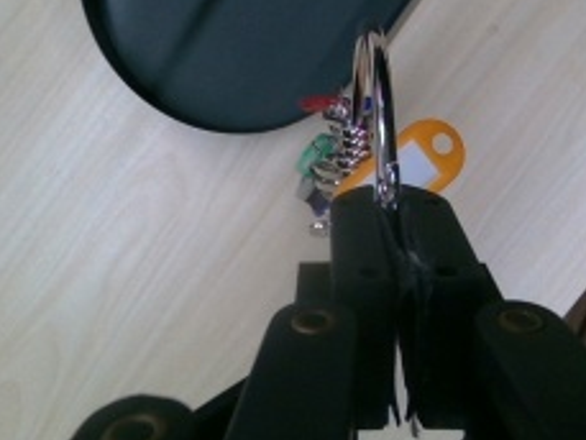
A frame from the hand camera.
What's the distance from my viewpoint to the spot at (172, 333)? 33.9cm
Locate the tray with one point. (264, 3)
